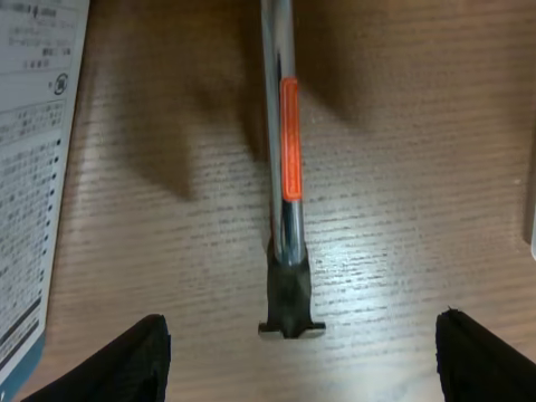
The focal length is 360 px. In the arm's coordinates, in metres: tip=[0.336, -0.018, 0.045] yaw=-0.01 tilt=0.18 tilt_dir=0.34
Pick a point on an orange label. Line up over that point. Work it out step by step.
Orange label: pixel (288, 84)
Where the gripper would land: (309, 308)
Gap right in the image ≈ -0.003 m
Gap up in the image ≈ 0.059 m
Image right, in the arm's axes = (cos(yaw), sin(yaw)) = (cos(-0.01), sin(-0.01)) = (1.000, -0.010)
Image up, in the arm's axes = (-sin(yaw), cos(yaw)) = (0.010, 1.000)
Move = gap right × image right + gap up × image up = -0.003 × (1.000, -0.010) + 0.059 × (0.010, 1.000) = (-0.002, 0.059) m
New position = tip + move = (0.336, -0.018) + (-0.002, 0.059) = (0.334, 0.041) m
Length of the move = √((-0.002)² + 0.059²) = 0.059 m
Lined up to begin with (within 0.02 m)? 0.059 ≥ 0.02, so no
